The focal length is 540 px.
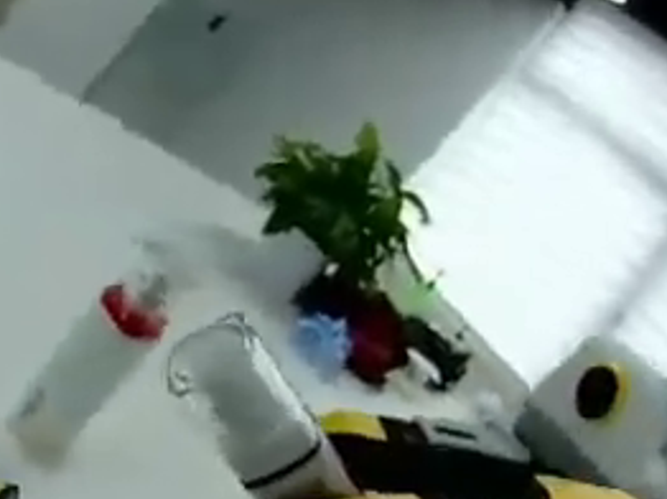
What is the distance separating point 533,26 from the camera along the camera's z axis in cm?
239.2

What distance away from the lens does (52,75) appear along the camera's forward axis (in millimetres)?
2608

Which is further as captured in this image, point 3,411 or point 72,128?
point 72,128

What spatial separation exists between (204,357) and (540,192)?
92.63 inches

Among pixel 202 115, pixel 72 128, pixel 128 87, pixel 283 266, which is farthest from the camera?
pixel 128 87

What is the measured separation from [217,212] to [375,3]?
79.33 inches

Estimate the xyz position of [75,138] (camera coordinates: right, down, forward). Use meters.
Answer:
(-0.469, -0.208, 0.896)

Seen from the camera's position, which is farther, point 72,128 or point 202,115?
point 202,115

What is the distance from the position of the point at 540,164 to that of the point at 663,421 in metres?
2.297

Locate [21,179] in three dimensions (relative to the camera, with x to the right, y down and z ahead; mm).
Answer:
(-391, -92, 597)

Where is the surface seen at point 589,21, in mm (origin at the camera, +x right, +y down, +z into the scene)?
(1290, -1100, 2270)

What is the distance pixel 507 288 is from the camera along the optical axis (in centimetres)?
224.7

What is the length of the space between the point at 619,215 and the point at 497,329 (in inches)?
29.08

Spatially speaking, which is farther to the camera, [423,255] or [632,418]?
[423,255]

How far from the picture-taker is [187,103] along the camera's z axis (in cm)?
308.4

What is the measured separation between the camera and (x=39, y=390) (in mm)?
300

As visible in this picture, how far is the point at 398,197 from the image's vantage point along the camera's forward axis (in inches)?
42.91

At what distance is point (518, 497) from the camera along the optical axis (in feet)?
0.710

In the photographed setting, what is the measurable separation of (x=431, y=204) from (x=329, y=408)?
1.780 meters

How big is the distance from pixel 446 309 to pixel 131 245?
1740mm

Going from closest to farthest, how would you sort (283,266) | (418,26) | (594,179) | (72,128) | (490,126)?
1. (72,128)
2. (283,266)
3. (594,179)
4. (490,126)
5. (418,26)

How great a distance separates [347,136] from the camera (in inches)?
104.75

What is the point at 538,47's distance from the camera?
7.769 ft
